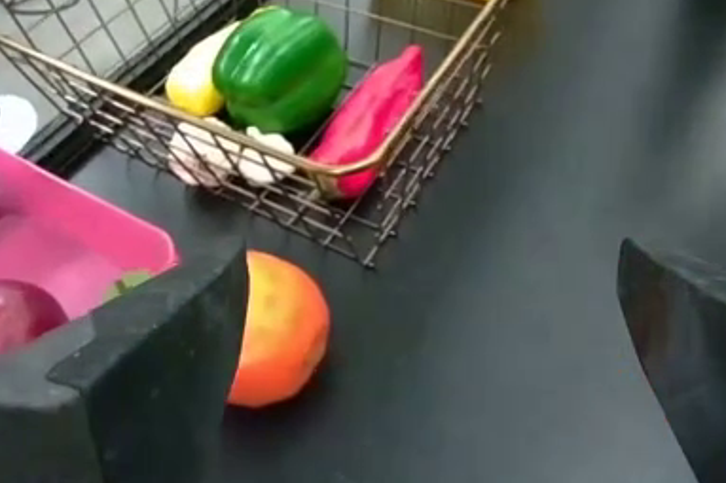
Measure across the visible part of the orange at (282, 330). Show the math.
Actual span: about 6.3 cm
Endpoints: (273, 402), (291, 263)
Span in pixels = sqrt((291 - 273)^2 + (402 - 263)^2) = 140 px
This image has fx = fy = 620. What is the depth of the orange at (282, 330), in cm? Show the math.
Distance = focal length * actual span / span in pixels = 620 * 6.3 / 140 = 27.9 cm
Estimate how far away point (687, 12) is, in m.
0.49
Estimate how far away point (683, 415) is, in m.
0.09
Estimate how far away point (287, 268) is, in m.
0.29
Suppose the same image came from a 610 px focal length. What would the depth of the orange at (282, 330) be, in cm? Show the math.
Distance = focal length * actual span / span in pixels = 610 * 6.3 / 140 = 27.4 cm
